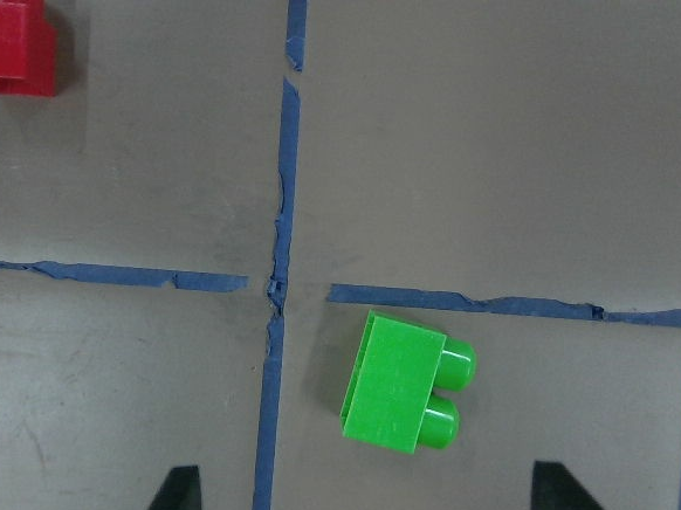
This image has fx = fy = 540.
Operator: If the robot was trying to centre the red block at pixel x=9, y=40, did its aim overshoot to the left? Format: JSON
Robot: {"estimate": "no"}
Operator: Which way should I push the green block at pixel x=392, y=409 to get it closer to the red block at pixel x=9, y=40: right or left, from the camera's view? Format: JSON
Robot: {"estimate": "left"}
